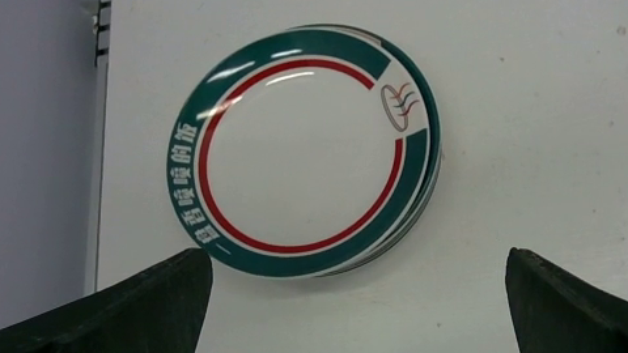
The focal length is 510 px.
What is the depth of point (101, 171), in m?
0.476
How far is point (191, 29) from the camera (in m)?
0.487
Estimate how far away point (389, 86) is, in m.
0.405
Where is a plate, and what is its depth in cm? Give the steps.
Position in the image: (298, 157)
Edge pixels: (190, 234), (409, 72)
Apparent size = sqrt((409 - 190)^2 + (234 - 72)^2) = 272 px
Actual size ≈ 21.0 cm
Distance = focal length * actual size / apparent size = 510 * 21.0 / 272 = 39.4 cm
